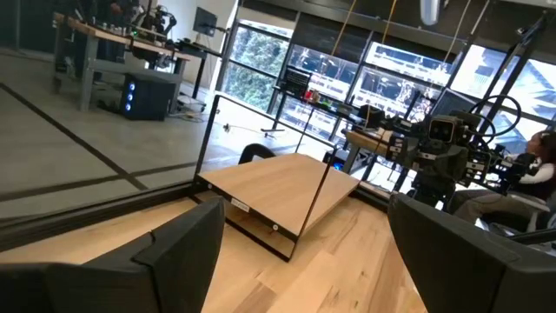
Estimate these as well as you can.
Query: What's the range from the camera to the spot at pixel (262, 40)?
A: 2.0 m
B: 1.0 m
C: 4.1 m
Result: C: 4.1 m
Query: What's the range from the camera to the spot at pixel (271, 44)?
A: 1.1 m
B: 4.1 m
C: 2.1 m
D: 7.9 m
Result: B: 4.1 m
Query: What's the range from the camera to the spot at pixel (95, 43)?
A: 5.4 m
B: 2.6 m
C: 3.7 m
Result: B: 2.6 m
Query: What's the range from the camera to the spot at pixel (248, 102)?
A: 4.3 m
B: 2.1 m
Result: A: 4.3 m
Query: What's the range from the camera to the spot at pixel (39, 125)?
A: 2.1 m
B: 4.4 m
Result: A: 2.1 m
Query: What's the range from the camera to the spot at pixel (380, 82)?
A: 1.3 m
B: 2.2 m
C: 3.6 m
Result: C: 3.6 m
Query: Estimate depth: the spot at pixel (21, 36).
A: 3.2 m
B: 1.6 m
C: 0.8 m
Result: A: 3.2 m
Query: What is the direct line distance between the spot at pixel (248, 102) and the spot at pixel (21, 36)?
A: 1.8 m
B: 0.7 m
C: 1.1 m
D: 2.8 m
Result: D: 2.8 m
